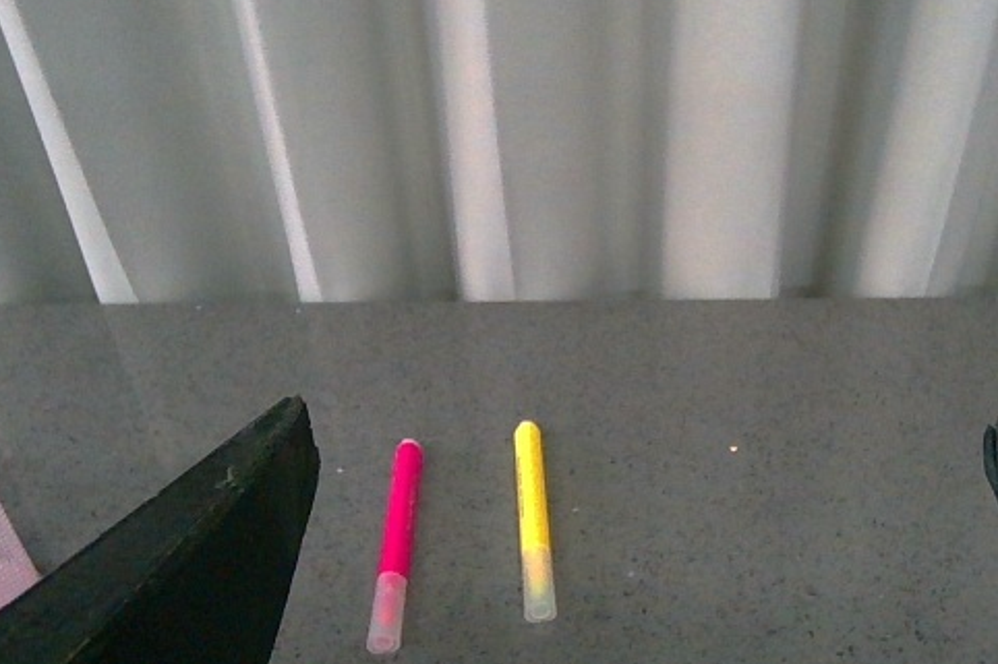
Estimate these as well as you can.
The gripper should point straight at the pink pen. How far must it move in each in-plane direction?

Correction is 4.0 in left and 11.2 in down.

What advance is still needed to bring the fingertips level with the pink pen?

Still 8.9 in.

